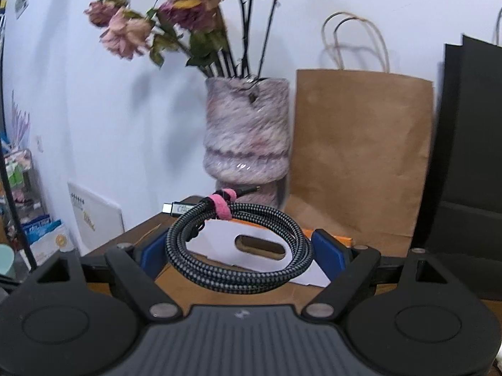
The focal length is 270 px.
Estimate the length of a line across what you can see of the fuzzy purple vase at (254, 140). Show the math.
Actual size: about 12.4 cm
Opposite edges: (204, 139), (289, 142)
Size in the image = sqrt((289 - 204)^2 + (142 - 139)^2) = 85 px
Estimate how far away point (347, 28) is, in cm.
34.7
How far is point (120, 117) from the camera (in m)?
0.671
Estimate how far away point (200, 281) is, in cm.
10.2
